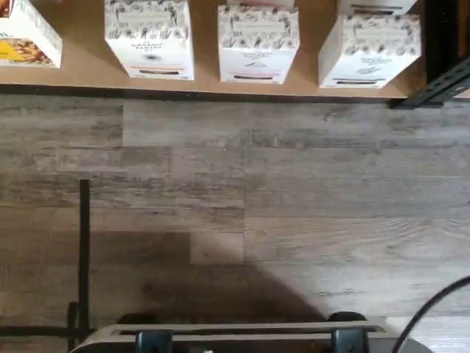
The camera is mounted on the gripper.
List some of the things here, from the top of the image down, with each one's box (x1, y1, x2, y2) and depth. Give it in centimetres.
- white floral box: [105, 0, 195, 80]; 66.4 cm
- white yellow food box: [0, 0, 62, 68]; 71.1 cm
- white floral box: [218, 5, 300, 84]; 66.4 cm
- white floral box: [319, 15, 422, 88]; 66.4 cm

